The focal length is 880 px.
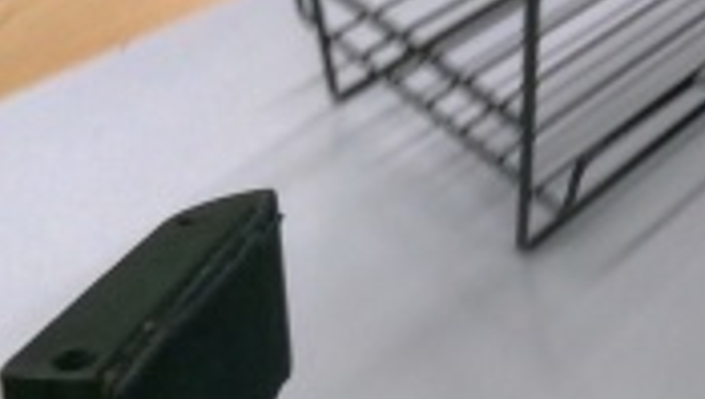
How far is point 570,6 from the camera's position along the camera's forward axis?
0.388 metres

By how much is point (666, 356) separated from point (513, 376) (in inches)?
1.99

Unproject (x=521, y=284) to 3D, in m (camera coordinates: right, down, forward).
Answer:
(0.058, 0.029, 0.295)

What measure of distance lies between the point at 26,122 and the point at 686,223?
0.841 ft

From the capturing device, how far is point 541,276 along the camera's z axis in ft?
0.972

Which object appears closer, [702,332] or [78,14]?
[702,332]

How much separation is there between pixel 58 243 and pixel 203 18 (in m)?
0.126

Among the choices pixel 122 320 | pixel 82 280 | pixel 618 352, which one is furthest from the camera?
pixel 82 280

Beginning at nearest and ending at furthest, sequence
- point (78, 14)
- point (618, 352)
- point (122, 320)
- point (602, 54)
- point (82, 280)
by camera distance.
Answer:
point (122, 320)
point (618, 352)
point (82, 280)
point (602, 54)
point (78, 14)

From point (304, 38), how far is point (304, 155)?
7.0 cm

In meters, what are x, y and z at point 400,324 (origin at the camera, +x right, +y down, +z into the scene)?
(0.017, 0.041, 0.291)

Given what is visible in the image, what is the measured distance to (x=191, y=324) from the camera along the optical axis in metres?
0.078

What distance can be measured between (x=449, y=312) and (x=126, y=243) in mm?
116

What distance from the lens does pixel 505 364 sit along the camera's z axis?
27.6cm

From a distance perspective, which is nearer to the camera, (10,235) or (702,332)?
(702,332)

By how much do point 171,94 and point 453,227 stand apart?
133 mm

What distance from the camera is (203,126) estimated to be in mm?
359

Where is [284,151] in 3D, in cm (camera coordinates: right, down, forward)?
(-2.4, -1.9, 34.7)

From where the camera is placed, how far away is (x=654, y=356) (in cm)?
27.1

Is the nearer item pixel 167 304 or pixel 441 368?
pixel 167 304

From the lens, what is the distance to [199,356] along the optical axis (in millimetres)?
80

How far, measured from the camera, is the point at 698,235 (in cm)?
29.9

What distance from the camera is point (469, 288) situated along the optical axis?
29.6 cm
